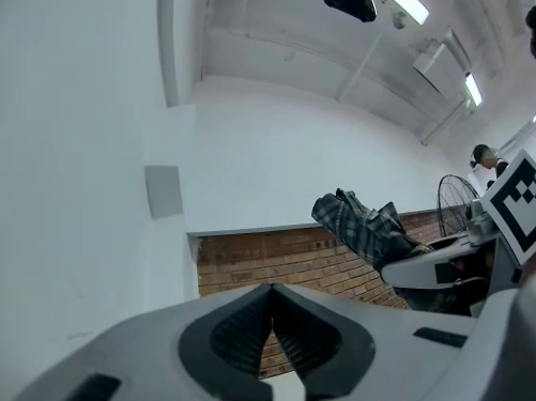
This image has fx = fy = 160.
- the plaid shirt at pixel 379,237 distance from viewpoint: 16.0 cm.
